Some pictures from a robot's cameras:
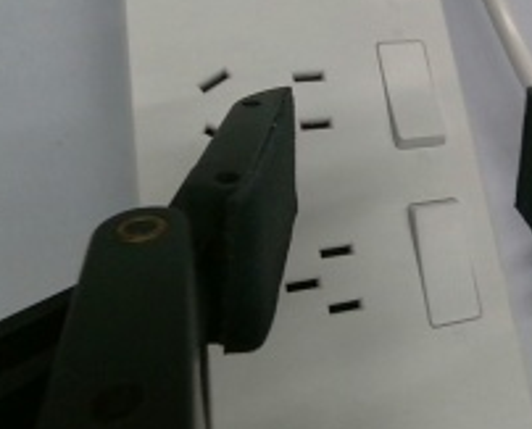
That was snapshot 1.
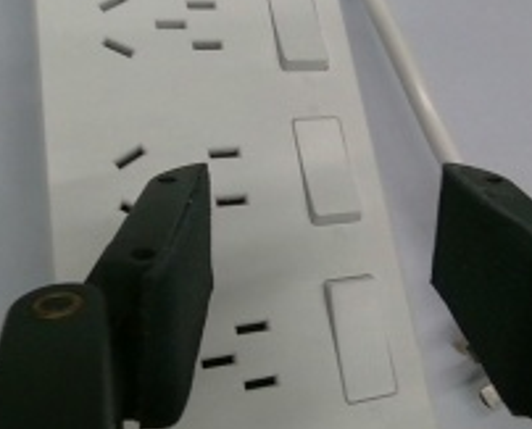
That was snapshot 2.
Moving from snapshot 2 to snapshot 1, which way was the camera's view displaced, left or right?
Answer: left
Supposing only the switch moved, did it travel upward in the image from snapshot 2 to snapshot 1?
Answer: yes
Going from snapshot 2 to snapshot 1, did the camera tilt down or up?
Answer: down
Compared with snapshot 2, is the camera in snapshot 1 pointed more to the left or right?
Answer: left
